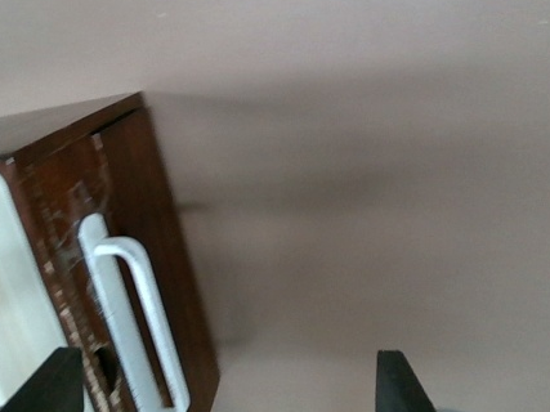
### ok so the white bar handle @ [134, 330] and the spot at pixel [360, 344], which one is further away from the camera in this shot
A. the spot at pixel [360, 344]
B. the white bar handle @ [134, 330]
A

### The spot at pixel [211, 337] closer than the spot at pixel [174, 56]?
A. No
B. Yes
A

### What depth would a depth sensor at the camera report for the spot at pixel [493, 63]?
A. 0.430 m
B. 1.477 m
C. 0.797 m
A

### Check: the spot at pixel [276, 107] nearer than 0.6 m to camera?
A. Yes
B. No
A

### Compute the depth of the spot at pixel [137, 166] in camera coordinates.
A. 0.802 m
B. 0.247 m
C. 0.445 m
C

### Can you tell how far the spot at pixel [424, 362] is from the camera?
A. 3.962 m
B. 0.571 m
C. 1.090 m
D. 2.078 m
B

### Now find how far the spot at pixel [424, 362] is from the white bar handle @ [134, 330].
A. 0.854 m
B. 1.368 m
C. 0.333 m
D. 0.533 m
C

